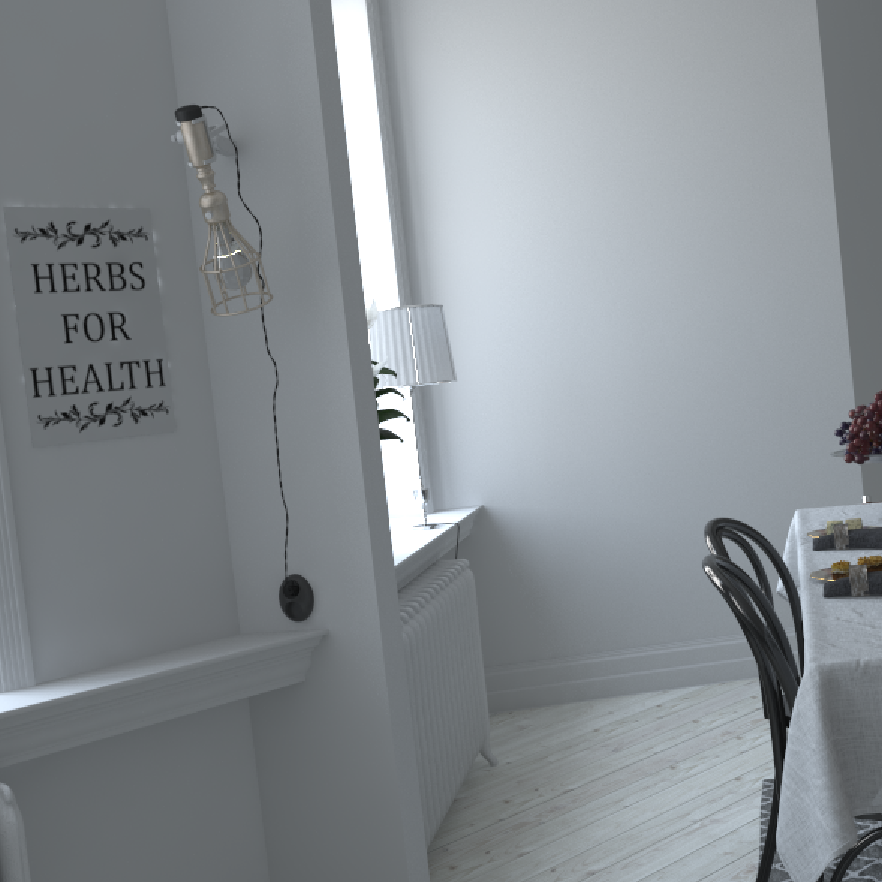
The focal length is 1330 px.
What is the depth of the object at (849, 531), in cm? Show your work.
Edges: (808, 536), (870, 526)
True span ≈ 15.3 cm
Apparent span = √((870 − 808)² + (536 − 526)²) = 63 px
Depth = focal length × true span / apparent span = 1330 × 15.3 / 63 = 323.0 cm
